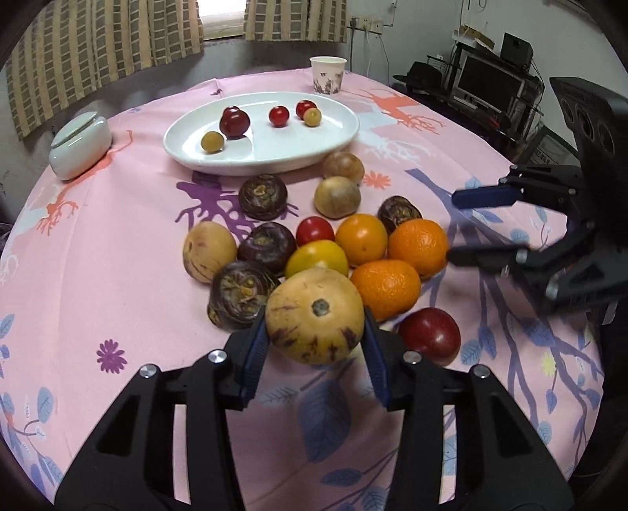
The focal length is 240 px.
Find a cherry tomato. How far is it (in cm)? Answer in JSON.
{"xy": [314, 228], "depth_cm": 17.0}
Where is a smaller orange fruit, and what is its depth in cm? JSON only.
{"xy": [389, 286], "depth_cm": 12.9}
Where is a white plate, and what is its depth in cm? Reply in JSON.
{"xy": [267, 147], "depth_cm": 27.0}
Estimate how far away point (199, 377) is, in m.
0.06
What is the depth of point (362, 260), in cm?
16.0
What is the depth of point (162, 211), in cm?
19.7
